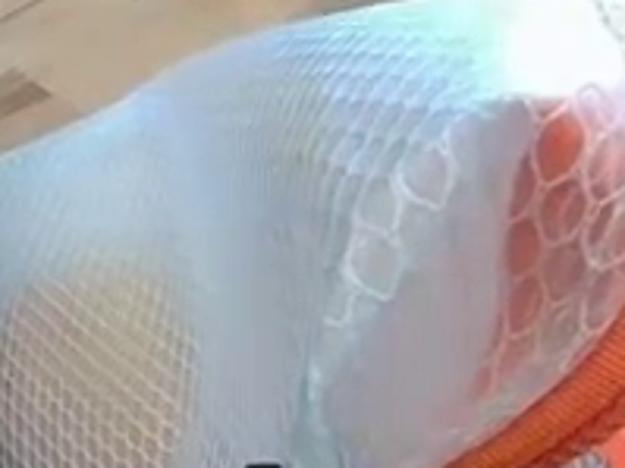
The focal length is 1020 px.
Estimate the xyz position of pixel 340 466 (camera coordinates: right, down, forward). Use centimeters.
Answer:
(0.2, 2.0, 8.7)

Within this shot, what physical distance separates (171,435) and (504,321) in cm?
10.5

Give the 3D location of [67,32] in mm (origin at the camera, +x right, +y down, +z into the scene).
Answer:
(-83, -67, 342)

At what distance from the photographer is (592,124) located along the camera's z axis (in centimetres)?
8.7

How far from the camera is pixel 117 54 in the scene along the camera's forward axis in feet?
1.115

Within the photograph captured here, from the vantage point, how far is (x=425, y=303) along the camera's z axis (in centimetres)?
9.0

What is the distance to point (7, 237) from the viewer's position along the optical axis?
0.225m

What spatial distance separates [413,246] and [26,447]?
0.421 feet

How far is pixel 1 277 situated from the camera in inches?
8.53

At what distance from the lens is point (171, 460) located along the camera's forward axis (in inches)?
7.21

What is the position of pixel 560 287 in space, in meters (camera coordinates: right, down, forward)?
(0.020, 0.005, 0.086)

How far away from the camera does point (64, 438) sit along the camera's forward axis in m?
0.192

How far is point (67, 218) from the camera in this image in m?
0.221

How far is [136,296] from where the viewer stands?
197 mm
